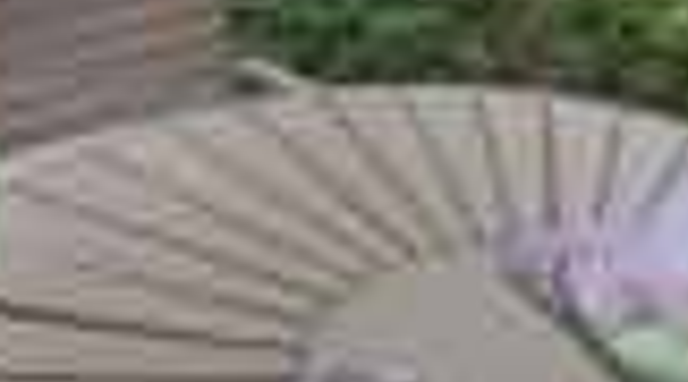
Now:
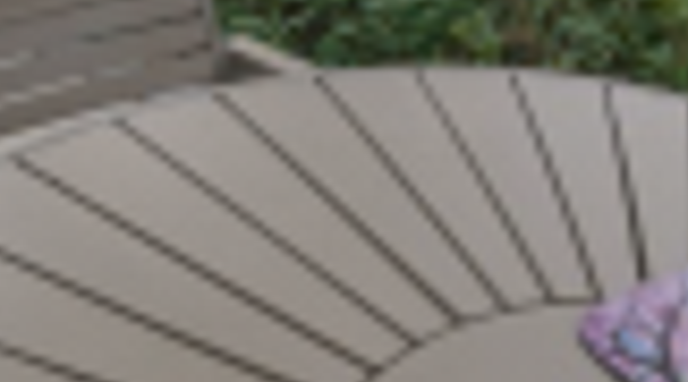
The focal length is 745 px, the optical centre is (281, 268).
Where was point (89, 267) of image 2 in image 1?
[158, 223]
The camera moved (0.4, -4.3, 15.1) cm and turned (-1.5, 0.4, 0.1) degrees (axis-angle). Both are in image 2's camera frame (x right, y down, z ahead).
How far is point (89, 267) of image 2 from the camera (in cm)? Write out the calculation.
In image 1: (158, 223)
Lens distortion: small
Corrected for the turn = (158, 223) rotated by (1.5, -0.4, -0.1) degrees = (152, 204)
Disparity in x = 152 − 89 = 63 px
Pixels from centre = 152 − 281 = -129 px
Depth = (focal length × move right − pixels from centre × move ahead) ÷ disparity = (745 × 0.4 − (-129) × 15.1) ÷ 63 = (298 − (-1947.9)) ÷ 63 = 2245.9 ÷ 63 = 35.6 cm
